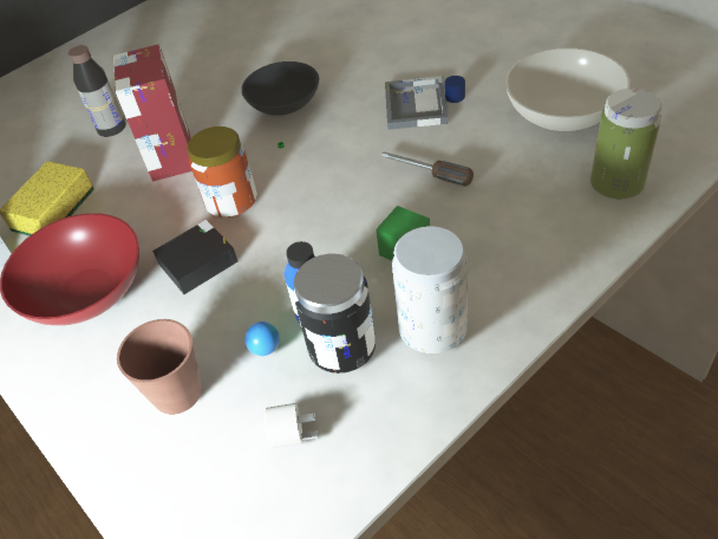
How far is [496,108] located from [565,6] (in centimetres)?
30.4

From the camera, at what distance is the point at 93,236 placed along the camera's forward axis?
0.98 metres

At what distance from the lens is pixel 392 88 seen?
1.17 meters

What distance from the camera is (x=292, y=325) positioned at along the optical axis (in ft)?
2.88

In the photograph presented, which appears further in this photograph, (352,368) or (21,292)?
(21,292)

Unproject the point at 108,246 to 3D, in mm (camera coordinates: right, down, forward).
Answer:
(-338, -31, 975)

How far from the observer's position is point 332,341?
30.48 inches

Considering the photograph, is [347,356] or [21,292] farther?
[21,292]

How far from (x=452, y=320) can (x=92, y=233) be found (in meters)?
0.51

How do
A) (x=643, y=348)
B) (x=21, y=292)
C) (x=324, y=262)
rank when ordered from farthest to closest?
(x=643, y=348) → (x=21, y=292) → (x=324, y=262)

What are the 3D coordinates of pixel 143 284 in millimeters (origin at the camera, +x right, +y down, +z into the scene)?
(-281, 19, 948)

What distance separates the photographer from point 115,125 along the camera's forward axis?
116.3 cm

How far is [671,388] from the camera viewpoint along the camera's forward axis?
169.8 centimetres

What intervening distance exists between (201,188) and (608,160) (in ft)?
1.72

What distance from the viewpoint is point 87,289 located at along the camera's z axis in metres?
0.95

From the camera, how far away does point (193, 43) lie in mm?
1336

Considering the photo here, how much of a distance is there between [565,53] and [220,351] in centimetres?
67.1
